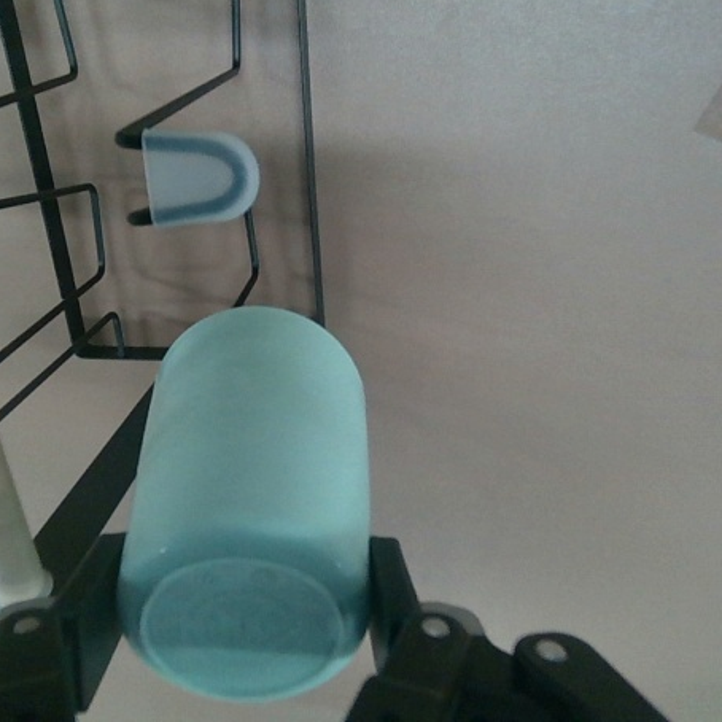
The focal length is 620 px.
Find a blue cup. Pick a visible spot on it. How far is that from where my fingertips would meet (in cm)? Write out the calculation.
Where the fingertips would meet: at (252, 566), depth: about 16.4 cm
Blue cup: at (245, 551), depth: about 12.6 cm
Ahead = object depth - fingertip depth = 12.6 - 16.4 = -3.8 cm
Right of the fingertips: about 0.1 cm
Down from the fingertips: about -1.7 cm
Total distance = sqrt(ahead^2 + right^2 + down^2) = sqrt((-3.8)^2 + 0.1^2 + (-1.7)^2) = 4.2 cm
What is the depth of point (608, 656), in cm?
36.8
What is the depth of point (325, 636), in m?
0.14
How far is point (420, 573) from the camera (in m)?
0.36
